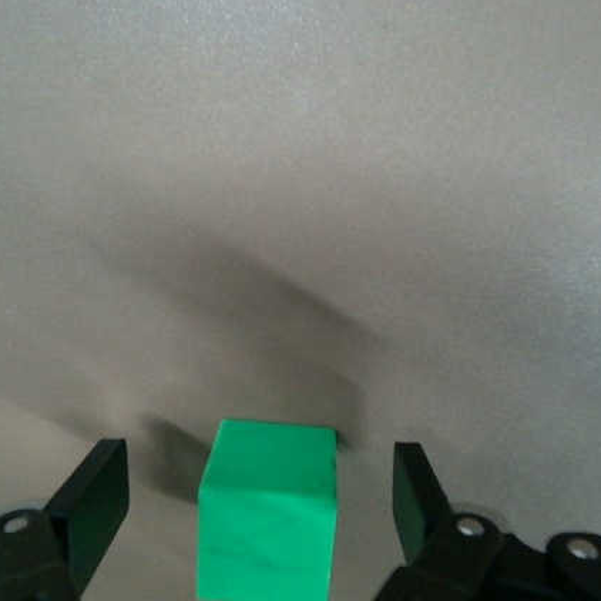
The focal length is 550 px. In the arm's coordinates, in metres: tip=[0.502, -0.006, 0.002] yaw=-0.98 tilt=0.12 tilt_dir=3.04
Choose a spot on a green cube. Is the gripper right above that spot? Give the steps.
Green cube: at (267, 492)
Spot straight below the gripper: (260, 485)
Offset right in the image ~ 0.006 m
Offset up in the image ~ 0.019 m
Image right, in the arm's axes = (cos(yaw), sin(yaw)) = (cos(-0.98), sin(-0.98)) = (0.557, -0.830)
Image up, in the arm's axes = (-sin(yaw), cos(yaw)) = (0.830, 0.557)
Move = offset right * image right + offset up * image up = 0.006 * (0.557, -0.830) + 0.019 * (0.830, 0.557) = (0.019, 0.006) m
Goal = tip + move = (0.502, -0.006) + (0.019, 0.006) = (0.521, 0.000) m
Distance to move = sqrt(0.019**2 + 0.006**2) = 0.01992 m
Lined up (within 0.02 m)? 0.01992 < 0.02, so yes
